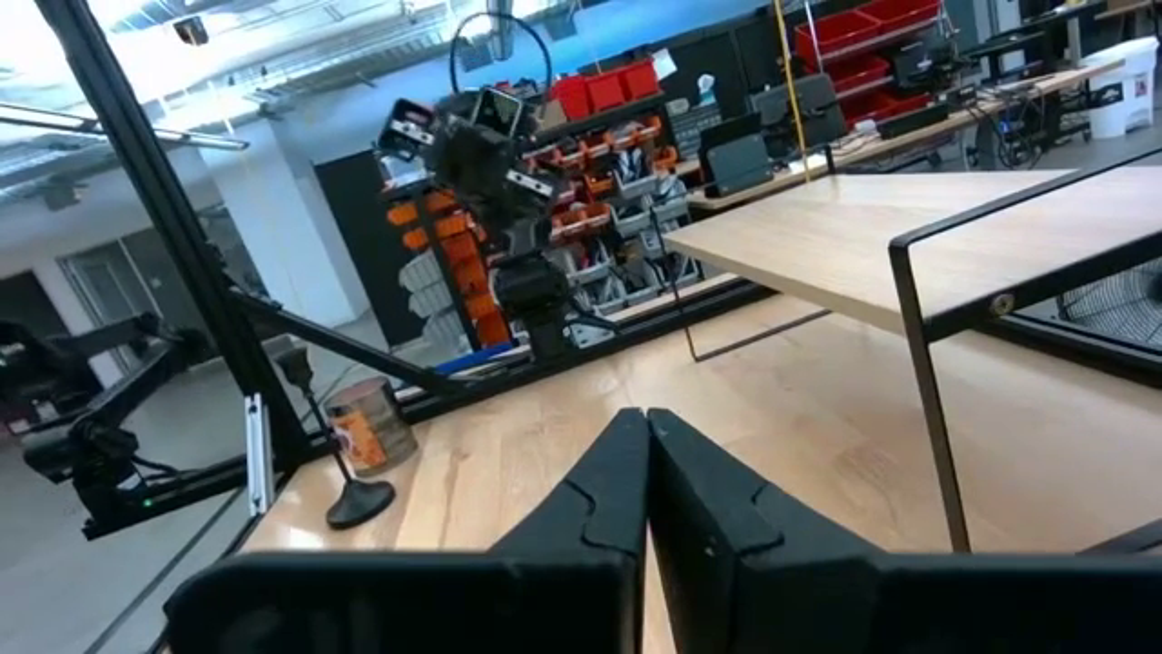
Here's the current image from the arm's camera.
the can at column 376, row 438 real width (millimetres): 66
